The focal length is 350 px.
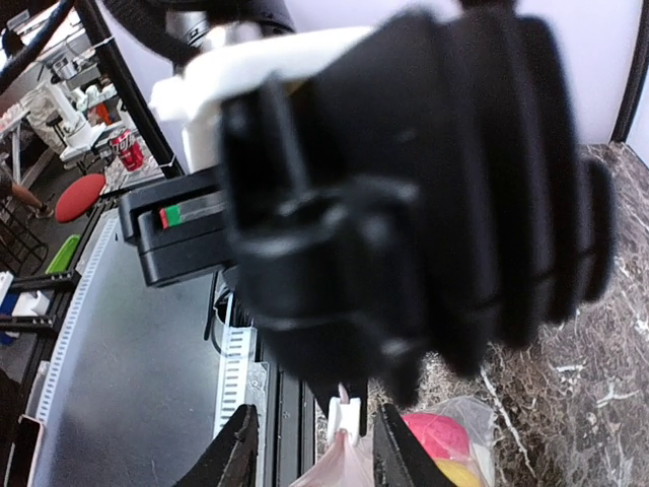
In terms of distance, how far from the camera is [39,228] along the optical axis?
2.270m

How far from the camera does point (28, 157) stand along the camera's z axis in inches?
104.32

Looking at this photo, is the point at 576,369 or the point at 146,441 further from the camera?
the point at 146,441

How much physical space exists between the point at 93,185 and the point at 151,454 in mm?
1505

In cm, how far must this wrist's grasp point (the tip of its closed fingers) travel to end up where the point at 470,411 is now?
31.9

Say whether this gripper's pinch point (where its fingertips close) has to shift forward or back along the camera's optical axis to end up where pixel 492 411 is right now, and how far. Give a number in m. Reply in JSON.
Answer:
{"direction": "forward", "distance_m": 0.232}

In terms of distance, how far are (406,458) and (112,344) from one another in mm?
569

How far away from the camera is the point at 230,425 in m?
0.078

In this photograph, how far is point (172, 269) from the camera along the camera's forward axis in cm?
8.8

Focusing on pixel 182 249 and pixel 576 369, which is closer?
pixel 182 249

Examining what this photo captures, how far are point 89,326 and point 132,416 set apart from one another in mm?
215

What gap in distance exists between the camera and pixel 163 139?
62.8 centimetres

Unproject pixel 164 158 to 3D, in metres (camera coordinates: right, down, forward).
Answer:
(-0.306, -0.174, 0.649)

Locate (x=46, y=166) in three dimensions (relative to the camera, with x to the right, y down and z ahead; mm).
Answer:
(-2961, -849, 2968)

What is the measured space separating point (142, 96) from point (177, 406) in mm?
529

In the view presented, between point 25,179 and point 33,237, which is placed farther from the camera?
point 25,179

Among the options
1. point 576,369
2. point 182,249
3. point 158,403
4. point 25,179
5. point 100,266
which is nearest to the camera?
point 182,249

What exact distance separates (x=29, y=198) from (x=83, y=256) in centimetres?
257.5

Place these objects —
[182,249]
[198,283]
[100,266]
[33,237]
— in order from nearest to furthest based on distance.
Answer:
[182,249]
[198,283]
[100,266]
[33,237]

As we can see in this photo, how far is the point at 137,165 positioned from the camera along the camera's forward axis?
80.1 cm

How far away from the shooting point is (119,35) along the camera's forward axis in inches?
17.96

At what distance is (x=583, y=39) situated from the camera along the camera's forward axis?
42.6 cm

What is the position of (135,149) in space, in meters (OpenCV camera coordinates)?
(-0.454, -0.238, 0.777)

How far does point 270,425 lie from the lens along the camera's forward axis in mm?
372

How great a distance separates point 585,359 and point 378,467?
0.407m

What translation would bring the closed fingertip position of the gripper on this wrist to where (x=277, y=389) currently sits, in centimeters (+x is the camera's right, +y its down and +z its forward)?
(-4.7, 12.6, 30.8)

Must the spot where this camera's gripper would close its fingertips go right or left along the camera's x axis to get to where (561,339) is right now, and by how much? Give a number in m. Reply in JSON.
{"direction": "right", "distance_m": 0.310}
